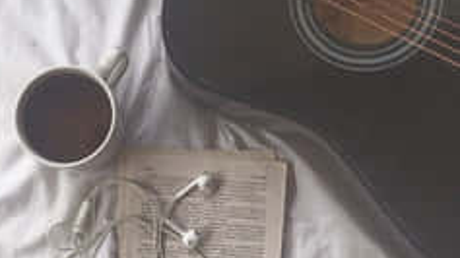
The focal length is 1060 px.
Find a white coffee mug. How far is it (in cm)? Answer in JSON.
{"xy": [72, 115], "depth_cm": 100.2}
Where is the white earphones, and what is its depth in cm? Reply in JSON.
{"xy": [98, 235], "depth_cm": 102.6}
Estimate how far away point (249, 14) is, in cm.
97.4
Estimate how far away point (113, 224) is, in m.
1.03
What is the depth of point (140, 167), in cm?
104.5
